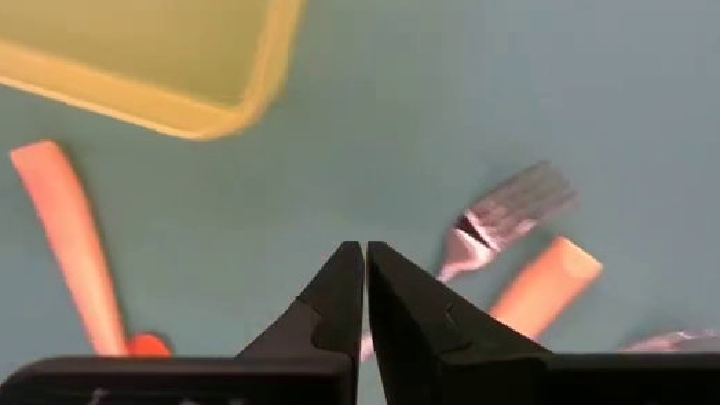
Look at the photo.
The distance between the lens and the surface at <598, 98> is 18.5 centimeters.
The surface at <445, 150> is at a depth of 18.9 centimeters.
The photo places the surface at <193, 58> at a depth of 18.2 centimeters.
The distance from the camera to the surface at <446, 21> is 18.1 centimeters.
